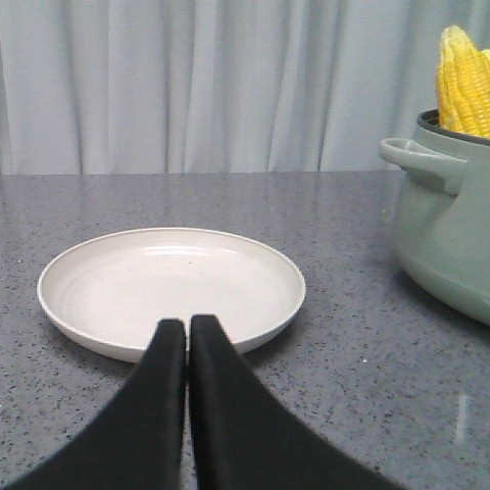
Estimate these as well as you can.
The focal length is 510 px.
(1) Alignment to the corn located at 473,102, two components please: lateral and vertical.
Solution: right by 0.214 m, up by 0.017 m
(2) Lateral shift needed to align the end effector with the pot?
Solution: right by 0.187 m
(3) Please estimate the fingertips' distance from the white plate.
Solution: 0.282 m
